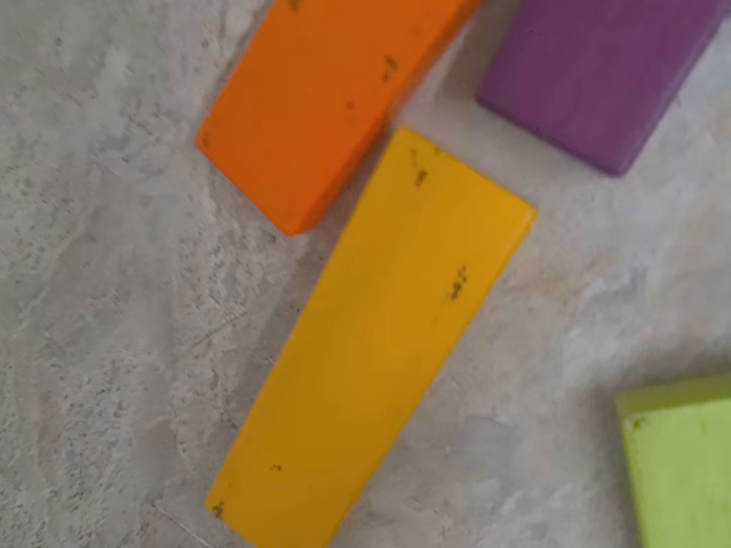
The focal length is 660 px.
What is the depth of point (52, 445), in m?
0.183
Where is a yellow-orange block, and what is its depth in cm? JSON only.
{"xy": [436, 227], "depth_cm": 12.2}
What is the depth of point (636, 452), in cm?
11.8
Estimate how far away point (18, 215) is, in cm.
16.9
